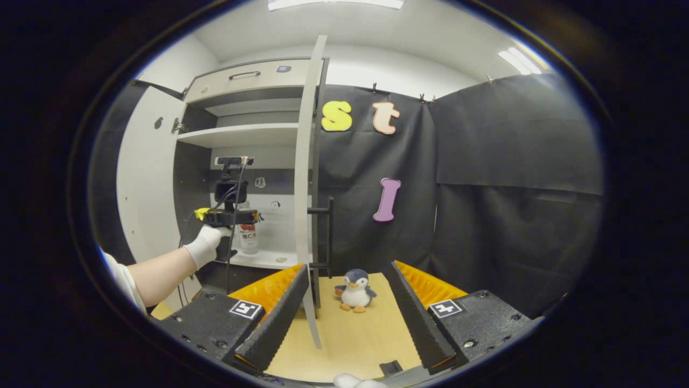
The point at (465, 195) vs the point at (408, 212), which is nearer the lens?
Options: the point at (465, 195) | the point at (408, 212)
the point at (465, 195)
how far away is the point at (449, 227) from the point at (465, 195)
Options: 25.6 cm | 17.8 cm
25.6 cm
So is the point at (449, 227) further from the camera than 50 cm, would you say?
Options: Yes | No
Yes
The point at (373, 130) — depth?
Options: 94.6 cm | 44.7 cm
94.6 cm
is the point at (363, 242) closer than 50 cm to the camera
Options: Yes | No
No
What's the z-distance of the point at (443, 273) from the camera?
Options: 186.7 cm | 94.2 cm | 370.1 cm | 733.6 cm
94.2 cm
